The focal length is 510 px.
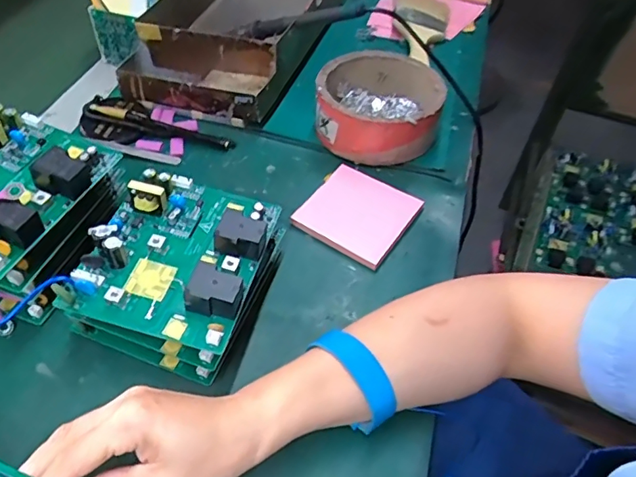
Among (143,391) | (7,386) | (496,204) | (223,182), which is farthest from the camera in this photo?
(496,204)

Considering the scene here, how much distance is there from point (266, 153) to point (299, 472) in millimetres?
298

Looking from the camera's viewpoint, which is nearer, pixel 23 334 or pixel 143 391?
pixel 143 391

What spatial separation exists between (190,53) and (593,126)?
983 millimetres

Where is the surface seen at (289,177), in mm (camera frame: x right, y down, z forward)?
(-28, -58, 485)

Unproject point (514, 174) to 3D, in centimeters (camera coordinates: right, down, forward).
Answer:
(50.1, -16.4, 133.2)

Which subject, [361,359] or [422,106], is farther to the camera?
[422,106]

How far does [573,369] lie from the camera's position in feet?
1.053

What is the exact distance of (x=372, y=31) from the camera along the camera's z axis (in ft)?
2.193

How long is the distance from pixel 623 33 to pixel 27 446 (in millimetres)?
1092

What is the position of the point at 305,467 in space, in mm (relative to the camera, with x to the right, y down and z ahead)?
(-8, 142, 315)

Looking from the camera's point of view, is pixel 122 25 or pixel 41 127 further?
pixel 122 25

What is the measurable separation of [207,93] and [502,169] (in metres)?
1.017

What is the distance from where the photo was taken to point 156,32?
513 mm

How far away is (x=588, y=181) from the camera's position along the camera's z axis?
3.764 ft

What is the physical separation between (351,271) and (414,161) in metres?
0.146

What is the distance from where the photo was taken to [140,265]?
1.114ft

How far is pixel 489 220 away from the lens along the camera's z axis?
145.3 centimetres

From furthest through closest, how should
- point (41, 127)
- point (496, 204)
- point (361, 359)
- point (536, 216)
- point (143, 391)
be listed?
point (496, 204)
point (536, 216)
point (41, 127)
point (361, 359)
point (143, 391)

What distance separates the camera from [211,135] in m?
0.506

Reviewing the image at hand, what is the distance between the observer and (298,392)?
287 mm

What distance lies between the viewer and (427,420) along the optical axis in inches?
13.38

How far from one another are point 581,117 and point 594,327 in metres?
1.032
